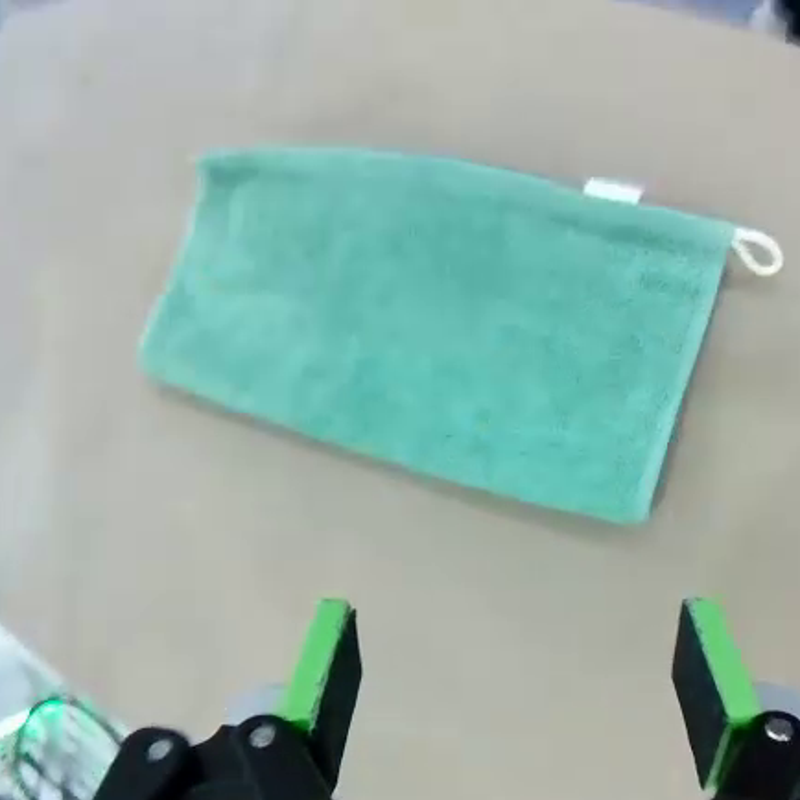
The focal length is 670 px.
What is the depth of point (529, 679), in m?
0.365
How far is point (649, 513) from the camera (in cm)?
34.7
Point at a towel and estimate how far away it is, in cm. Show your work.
Pixel: (439, 327)
Endpoints: (420, 474), (493, 167)
Size in the image = √((493 - 420)² + (474 - 167)²) = 316 px
True size ≈ 17.9 cm
Distance = focal length × true size / size in the image = 670 × 17.9 / 316 = 38.0 cm
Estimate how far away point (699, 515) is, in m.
0.342
